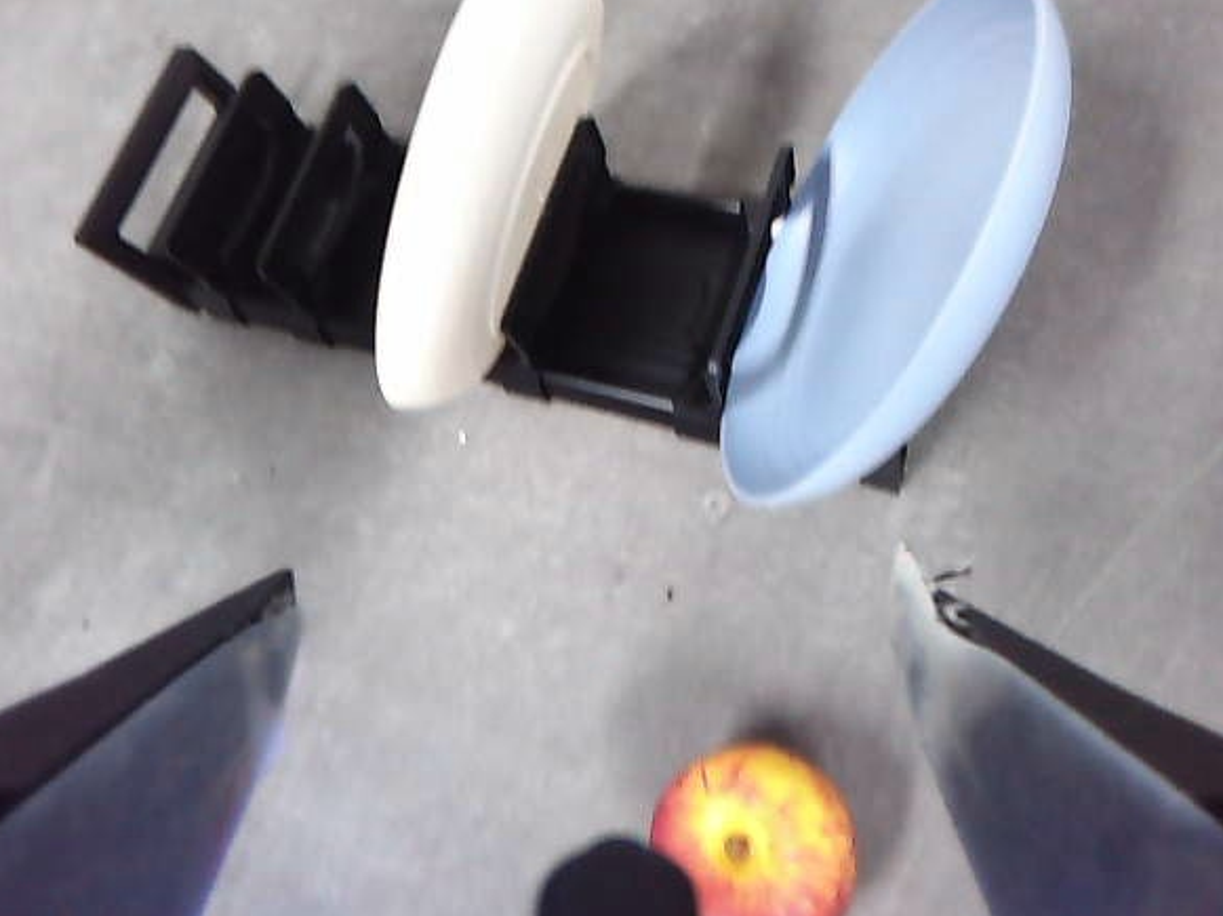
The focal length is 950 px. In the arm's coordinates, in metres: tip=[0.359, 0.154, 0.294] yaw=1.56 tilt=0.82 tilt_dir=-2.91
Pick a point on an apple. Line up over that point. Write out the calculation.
Apple: pixel (752, 822)
Where the gripper would land: (753, 738)
Error right in the picture: about -0.001 m
Error up in the picture: about -0.027 m
Picture right, in the arm's axes = (cos(yaw), sin(yaw)) = (cos(1.56), sin(1.56)) = (0.011, 1.000)
Picture up, in the arm's axes = (-sin(yaw), cos(yaw)) = (-1.000, 0.011)
Move = error right * picture right + error up * picture up = -0.001 * (0.011, 1.000) + (-0.027) * (-1.000, 0.011) = (0.027, -0.001) m
New position = tip + move = (0.359, 0.154) + (0.027, -0.001) = (0.386, 0.153) m
Distance to move = sqrt(0.027^2 + (-0.001)^2) = 0.027 m
Lined up to begin with (within 0.02 m)? 0.027 >= 0.02, so no
